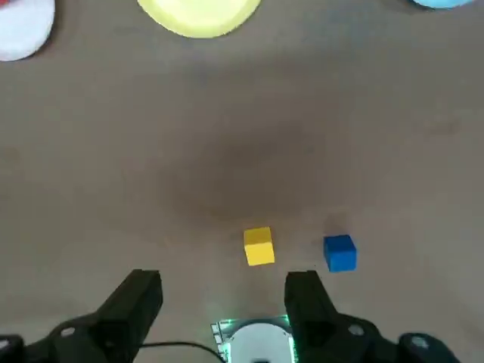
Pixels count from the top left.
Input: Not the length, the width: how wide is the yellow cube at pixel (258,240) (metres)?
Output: Maybe 0.050 metres.
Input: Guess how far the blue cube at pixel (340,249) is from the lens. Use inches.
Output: The depth is 21.2 inches.
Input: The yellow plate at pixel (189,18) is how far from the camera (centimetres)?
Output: About 38.5 centimetres.
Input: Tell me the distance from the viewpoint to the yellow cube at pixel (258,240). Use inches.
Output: Roughly 20.8 inches from the viewpoint.
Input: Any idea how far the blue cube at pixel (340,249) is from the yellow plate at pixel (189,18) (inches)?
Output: Just about 17.7 inches.
